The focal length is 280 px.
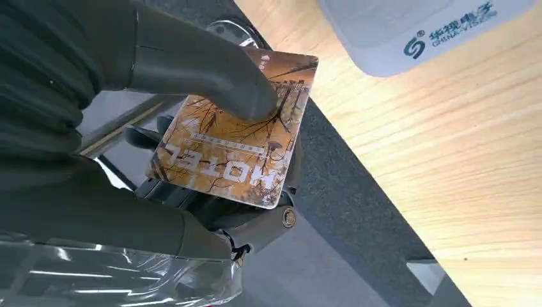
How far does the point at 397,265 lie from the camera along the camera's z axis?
1.496 meters

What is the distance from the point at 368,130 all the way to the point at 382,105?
0.027 m

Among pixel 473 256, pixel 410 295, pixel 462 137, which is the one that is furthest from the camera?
pixel 410 295

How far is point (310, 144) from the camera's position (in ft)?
3.929

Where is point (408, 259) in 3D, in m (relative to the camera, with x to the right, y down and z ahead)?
(0.710, 0.542, 1.426)

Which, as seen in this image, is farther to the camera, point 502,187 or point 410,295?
point 410,295

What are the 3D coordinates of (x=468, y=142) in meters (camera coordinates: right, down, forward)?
(0.141, -0.009, 0.195)

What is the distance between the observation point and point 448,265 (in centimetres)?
27.1

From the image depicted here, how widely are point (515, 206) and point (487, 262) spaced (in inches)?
2.81

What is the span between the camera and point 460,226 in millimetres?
239

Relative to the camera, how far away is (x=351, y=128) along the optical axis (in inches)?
9.30

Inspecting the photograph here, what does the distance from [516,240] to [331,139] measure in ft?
2.994

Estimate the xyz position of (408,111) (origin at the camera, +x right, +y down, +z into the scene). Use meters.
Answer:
(0.101, -0.032, 0.203)

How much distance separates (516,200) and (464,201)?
3.2 cm

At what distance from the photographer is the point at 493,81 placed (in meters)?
0.166

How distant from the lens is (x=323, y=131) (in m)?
1.117

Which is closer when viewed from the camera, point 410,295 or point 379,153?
point 379,153

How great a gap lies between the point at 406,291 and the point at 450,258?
167.8 cm

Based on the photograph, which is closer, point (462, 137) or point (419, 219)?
point (462, 137)

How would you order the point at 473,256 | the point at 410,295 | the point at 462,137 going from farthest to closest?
the point at 410,295, the point at 473,256, the point at 462,137

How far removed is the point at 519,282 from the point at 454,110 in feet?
0.577

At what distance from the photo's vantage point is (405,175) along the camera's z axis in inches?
9.41

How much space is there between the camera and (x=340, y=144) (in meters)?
1.116
